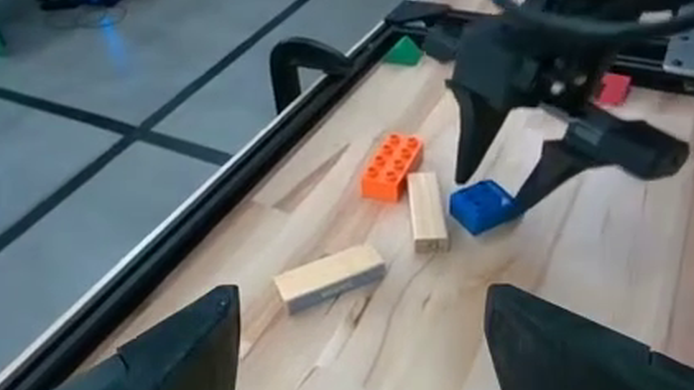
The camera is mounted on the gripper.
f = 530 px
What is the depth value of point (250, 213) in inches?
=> Its depth is about 17.3 inches.
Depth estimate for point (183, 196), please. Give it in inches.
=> Maybe 69.6 inches.
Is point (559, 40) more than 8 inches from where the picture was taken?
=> yes
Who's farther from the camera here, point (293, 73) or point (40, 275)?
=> Farther: point (40, 275)
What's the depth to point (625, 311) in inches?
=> The camera is 13.7 inches from point (625, 311).
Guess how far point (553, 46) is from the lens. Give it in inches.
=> Point (553, 46) sits about 11.5 inches away.
